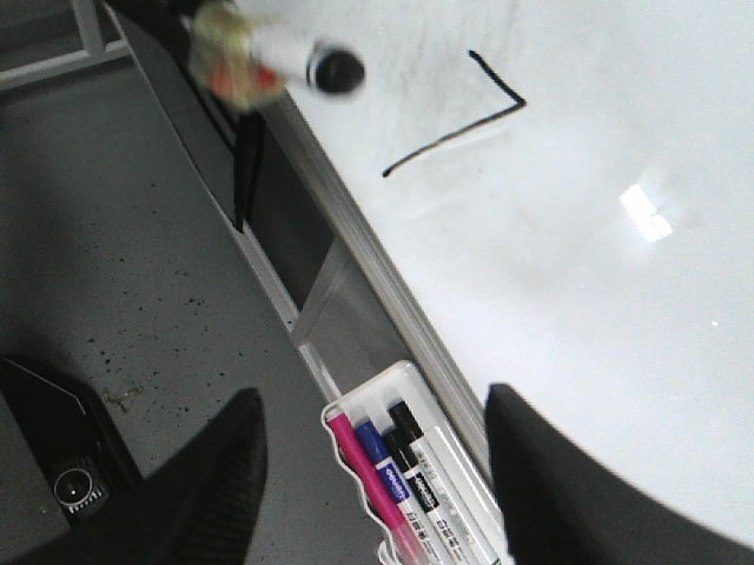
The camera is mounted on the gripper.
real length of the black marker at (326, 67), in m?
0.037 meters
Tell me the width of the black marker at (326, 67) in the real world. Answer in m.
0.013 meters
